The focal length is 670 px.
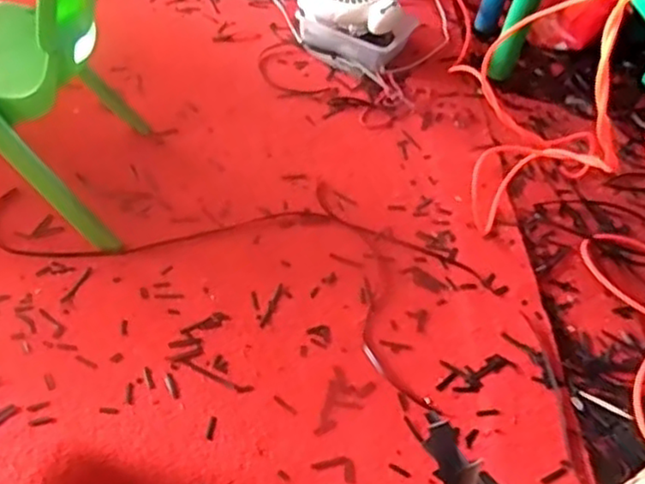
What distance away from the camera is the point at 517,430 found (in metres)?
1.069

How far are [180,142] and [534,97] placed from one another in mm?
946

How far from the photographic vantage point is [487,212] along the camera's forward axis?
1.417 meters

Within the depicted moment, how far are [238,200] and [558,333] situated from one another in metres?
0.651

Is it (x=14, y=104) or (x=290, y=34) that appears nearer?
(x=14, y=104)

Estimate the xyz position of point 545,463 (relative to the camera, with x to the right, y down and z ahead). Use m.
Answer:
(0.333, 0.336, 1.040)

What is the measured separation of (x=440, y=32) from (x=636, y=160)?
637mm

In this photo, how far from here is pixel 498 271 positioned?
1.328 metres

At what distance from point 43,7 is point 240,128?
61.7 cm

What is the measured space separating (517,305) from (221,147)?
0.694 m

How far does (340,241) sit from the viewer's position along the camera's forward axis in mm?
1338

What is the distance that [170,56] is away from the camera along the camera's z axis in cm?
174.1

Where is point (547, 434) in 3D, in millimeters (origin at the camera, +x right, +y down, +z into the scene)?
(346, 302, 1075)

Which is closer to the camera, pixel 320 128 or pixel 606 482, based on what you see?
pixel 606 482

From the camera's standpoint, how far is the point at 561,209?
1.497m

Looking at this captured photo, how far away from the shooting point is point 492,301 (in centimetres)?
127.4

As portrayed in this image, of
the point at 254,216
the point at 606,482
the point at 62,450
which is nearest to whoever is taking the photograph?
the point at 62,450

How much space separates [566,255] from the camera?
1409 millimetres

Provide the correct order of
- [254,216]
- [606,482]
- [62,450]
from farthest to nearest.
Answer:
[254,216], [606,482], [62,450]

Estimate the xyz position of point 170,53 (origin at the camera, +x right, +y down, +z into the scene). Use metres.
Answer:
(-0.398, -0.483, 1.751)

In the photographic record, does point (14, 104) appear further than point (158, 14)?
No

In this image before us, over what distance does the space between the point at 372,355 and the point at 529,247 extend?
0.461 meters

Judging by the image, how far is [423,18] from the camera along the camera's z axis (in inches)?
81.04
